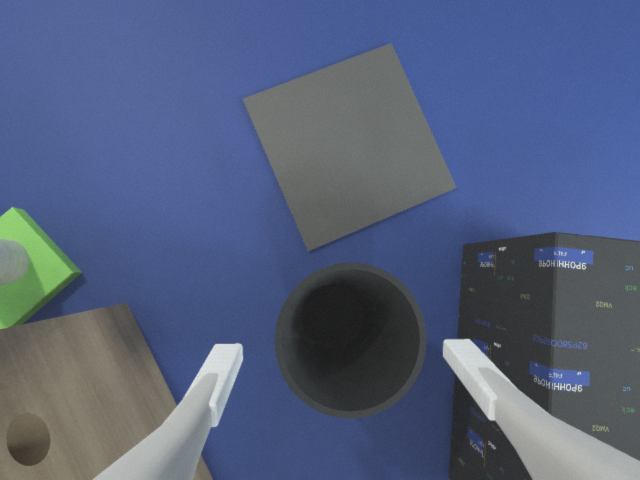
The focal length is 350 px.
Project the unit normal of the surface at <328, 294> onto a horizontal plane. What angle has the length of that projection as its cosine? 90 deg
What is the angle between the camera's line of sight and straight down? 6 deg
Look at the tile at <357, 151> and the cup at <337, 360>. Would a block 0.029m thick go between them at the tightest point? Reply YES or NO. NO
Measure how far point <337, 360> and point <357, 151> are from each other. 0.132m
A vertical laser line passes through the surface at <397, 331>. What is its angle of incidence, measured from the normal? 82 deg
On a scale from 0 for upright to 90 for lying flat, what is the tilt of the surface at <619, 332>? 90 deg
